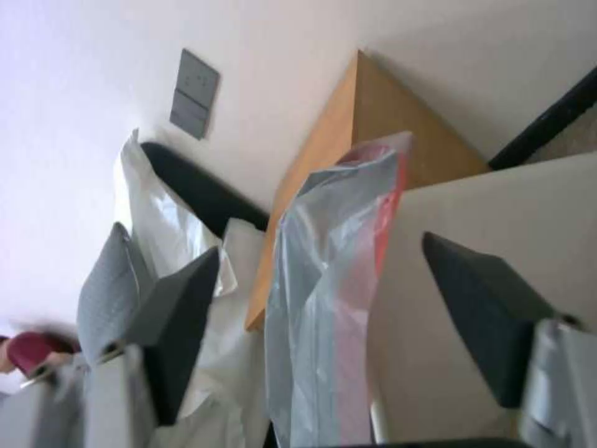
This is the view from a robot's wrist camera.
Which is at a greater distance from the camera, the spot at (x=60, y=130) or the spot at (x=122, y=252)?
The spot at (x=60, y=130) is more distant.
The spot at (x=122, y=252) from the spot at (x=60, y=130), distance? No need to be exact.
39 centimeters or so.
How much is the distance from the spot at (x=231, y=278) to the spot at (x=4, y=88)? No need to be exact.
About 74 centimeters, straight-line.
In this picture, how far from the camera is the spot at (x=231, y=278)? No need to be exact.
77 centimeters, roughly.
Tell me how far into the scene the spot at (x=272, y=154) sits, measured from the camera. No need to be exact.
82 centimeters or so.
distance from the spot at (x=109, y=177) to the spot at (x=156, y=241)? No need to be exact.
Looks like 33 centimeters.
